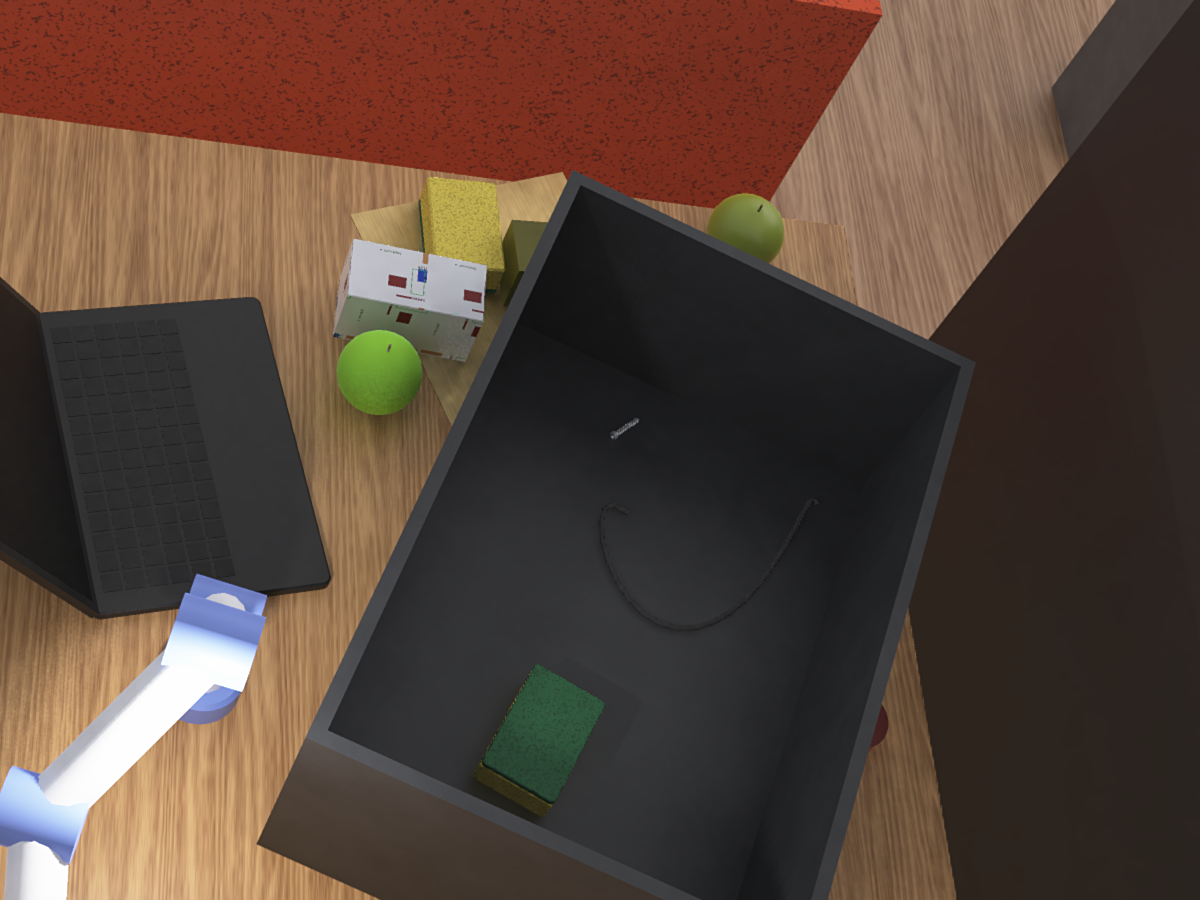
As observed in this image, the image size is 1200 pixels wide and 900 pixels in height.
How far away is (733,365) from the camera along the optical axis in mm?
1903

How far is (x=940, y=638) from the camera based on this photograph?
2.283 metres

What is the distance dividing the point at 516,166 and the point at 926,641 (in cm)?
71.9

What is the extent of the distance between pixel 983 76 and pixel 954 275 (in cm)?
44.0

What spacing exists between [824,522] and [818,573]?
2.28 inches

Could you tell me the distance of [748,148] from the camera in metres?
2.315

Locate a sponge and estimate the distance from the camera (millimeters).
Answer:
(463, 224), 1950 millimeters

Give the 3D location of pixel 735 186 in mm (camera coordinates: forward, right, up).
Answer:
(2374, 159, 310)

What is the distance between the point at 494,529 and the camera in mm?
1828

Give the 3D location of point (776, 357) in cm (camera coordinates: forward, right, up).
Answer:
(187.5, 16.4, 8.6)

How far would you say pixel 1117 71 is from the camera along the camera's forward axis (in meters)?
3.166

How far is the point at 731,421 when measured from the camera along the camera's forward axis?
196.9 centimetres

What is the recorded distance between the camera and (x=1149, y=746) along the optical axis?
1.865 metres

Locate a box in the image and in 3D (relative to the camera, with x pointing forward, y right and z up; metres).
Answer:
(411, 298), at (1.848, -0.172, 0.139)

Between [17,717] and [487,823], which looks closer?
[487,823]

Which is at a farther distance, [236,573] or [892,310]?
[892,310]

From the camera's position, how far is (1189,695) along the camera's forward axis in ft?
5.944

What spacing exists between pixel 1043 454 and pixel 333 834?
909 millimetres

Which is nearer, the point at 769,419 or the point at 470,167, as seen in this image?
the point at 769,419
